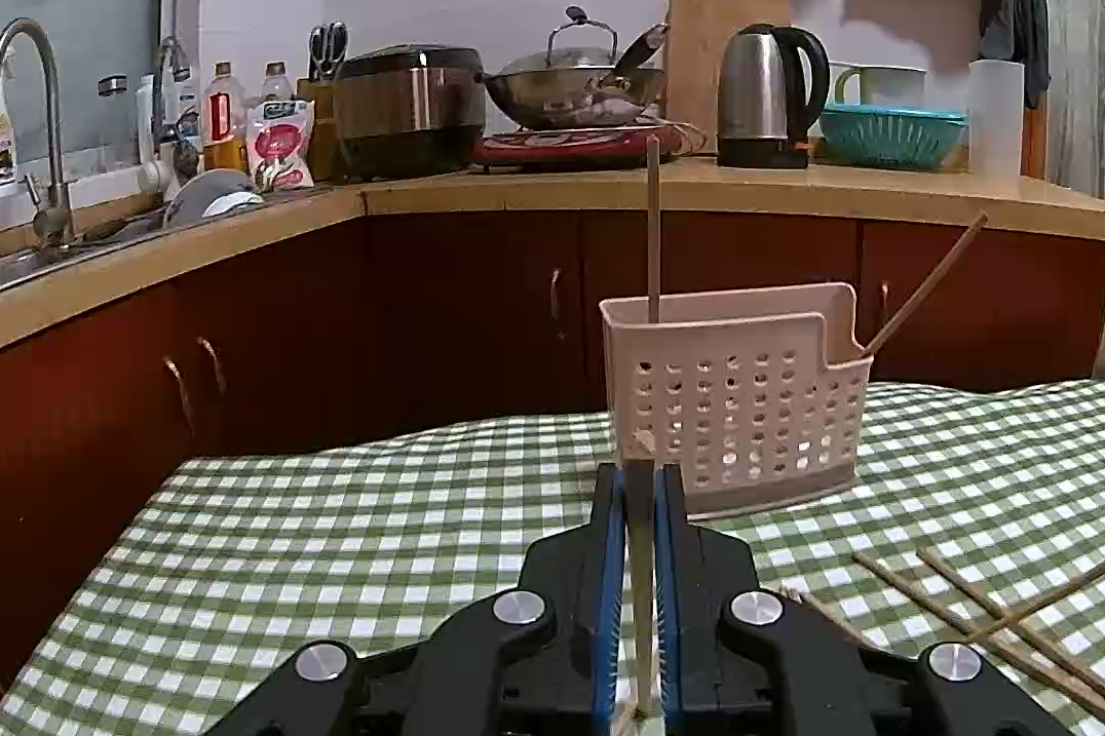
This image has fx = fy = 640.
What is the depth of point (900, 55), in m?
1.137
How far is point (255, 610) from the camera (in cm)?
31.5
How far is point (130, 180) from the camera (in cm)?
91.1
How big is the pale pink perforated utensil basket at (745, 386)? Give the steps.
Physical span ~ 15.5 cm
Edge pixels: (732, 291), (748, 510)
Span in pixels = sqrt((748 - 732)**2 + (510 - 291)**2) = 220 px
